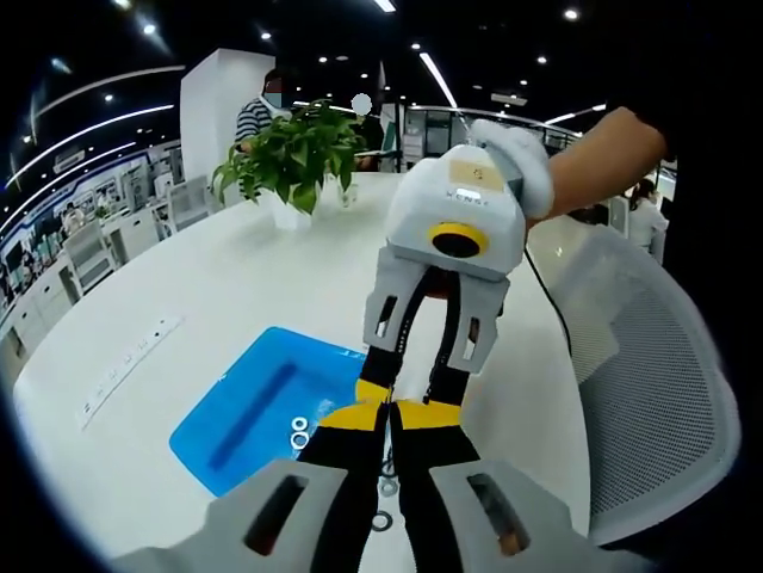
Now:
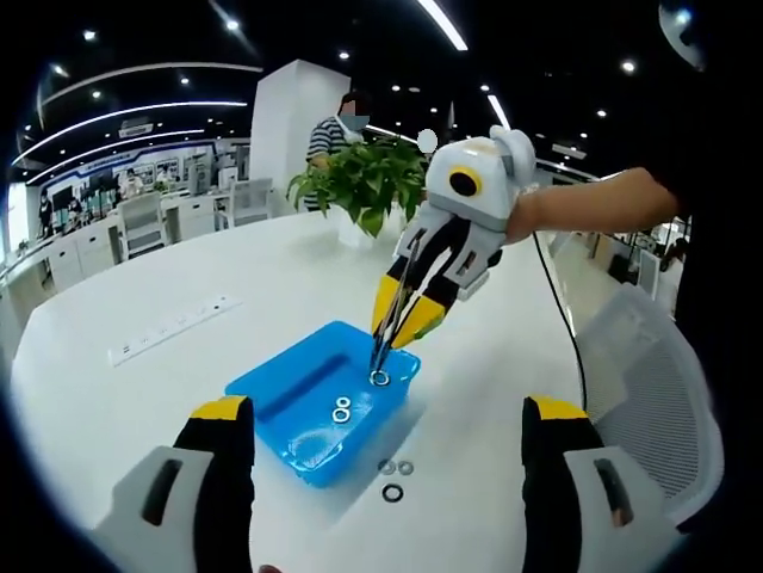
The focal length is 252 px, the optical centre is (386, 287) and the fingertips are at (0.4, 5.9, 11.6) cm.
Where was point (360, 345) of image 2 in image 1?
[305, 348]
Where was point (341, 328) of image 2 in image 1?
[279, 335]
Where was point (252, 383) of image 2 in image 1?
[194, 427]
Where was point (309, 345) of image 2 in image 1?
[247, 364]
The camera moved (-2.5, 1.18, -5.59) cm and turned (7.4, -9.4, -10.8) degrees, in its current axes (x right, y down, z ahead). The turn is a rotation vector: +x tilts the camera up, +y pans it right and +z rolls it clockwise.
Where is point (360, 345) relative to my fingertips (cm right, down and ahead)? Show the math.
In image 1: (305, 348)
Lens distortion: too large to triangulate
Depth ≈ 29.6 cm
Right of the camera ≈ -3.2 cm
Down from the camera ≈ 6.9 cm
Offset = (right, down, depth) - fingertips = (-3.2, 6.9, 29.6) - (0.4, 5.9, 11.6) = (-3.6, 1.0, 18.0) cm
Between the fingers? no
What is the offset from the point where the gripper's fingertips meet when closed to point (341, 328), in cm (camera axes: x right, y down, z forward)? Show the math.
In image 1: (279, 335)
Lens distortion: too large to triangulate
Depth ≈ 30.3 cm
Right of the camera ≈ -5.6 cm
Down from the camera ≈ 5.1 cm
Offset = (right, down, depth) - fingertips = (-5.6, 5.1, 30.3) - (0.4, 5.9, 11.6) = (-6.0, -0.8, 18.7) cm
Between the fingers? no
